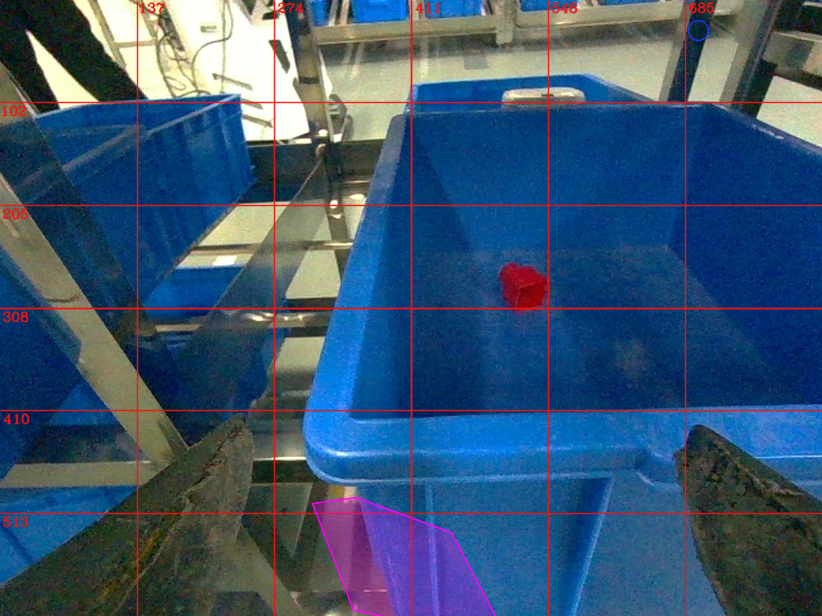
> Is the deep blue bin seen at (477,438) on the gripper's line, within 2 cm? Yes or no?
no
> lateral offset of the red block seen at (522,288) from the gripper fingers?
right 8.9 cm
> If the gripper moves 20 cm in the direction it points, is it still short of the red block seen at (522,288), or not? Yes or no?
yes
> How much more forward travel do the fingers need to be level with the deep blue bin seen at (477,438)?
around 4.8 cm
